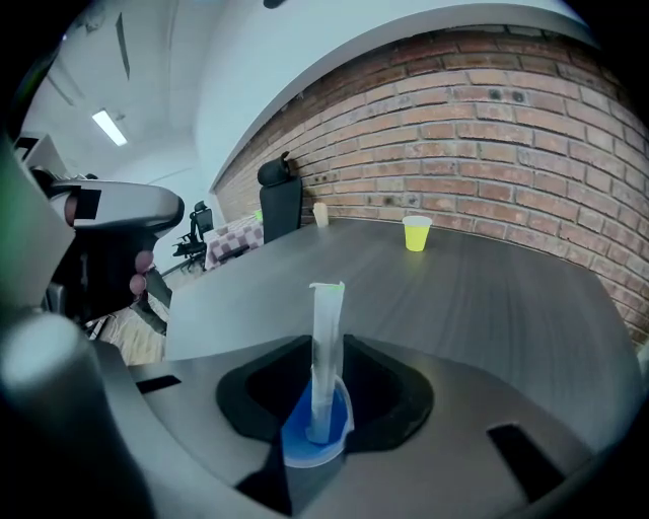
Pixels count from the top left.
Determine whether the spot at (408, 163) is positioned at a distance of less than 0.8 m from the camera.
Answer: yes
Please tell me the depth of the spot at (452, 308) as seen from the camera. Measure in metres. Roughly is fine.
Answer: I'd estimate 0.20 m.
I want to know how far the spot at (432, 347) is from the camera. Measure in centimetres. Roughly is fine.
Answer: Roughly 16 cm.
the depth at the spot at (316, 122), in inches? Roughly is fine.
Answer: The depth is 22 in.
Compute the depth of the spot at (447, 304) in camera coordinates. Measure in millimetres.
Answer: About 208 mm.
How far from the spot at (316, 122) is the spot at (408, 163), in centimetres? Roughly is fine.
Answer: roughly 47 cm
